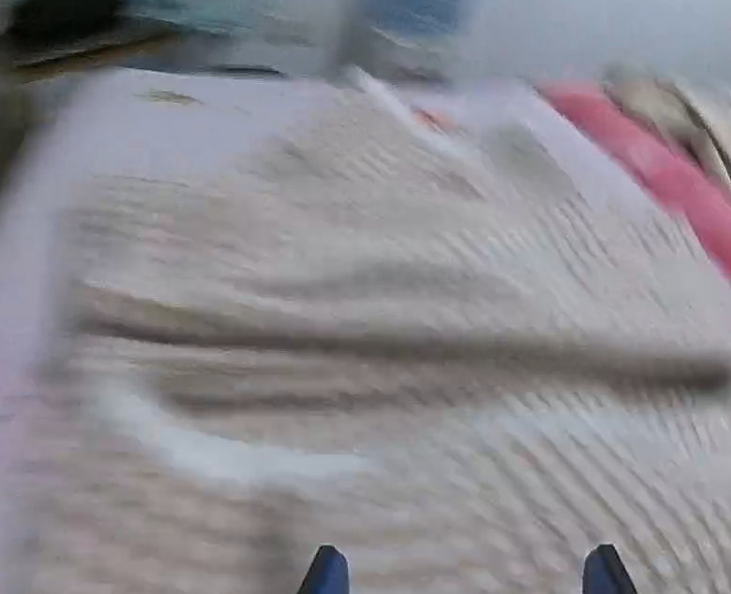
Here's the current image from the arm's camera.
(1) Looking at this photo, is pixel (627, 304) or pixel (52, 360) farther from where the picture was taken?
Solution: Pixel (627, 304)
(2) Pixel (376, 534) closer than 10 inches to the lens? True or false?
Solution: True
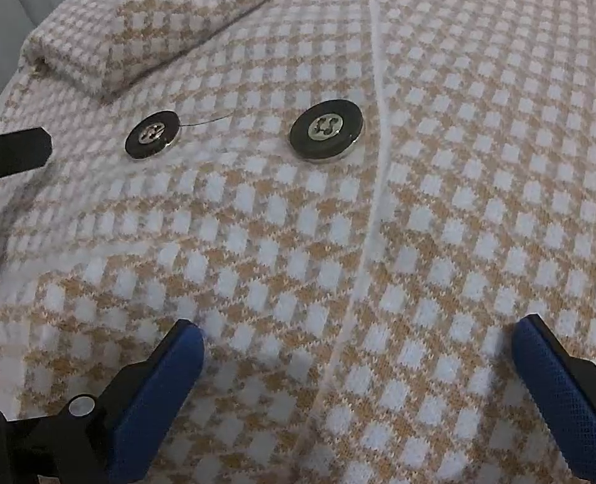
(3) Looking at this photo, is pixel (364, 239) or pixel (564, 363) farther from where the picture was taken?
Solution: Pixel (364, 239)
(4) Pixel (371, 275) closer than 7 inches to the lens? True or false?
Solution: True
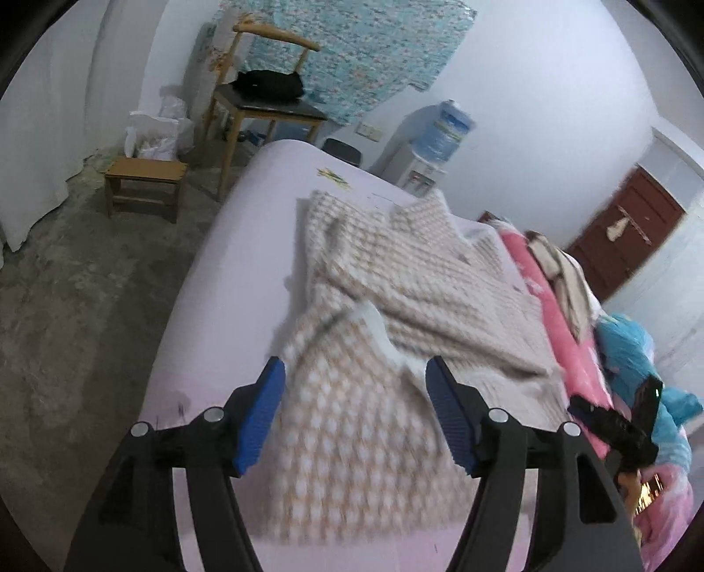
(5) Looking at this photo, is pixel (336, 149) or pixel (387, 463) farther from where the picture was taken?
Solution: Pixel (336, 149)
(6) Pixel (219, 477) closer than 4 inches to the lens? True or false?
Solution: True
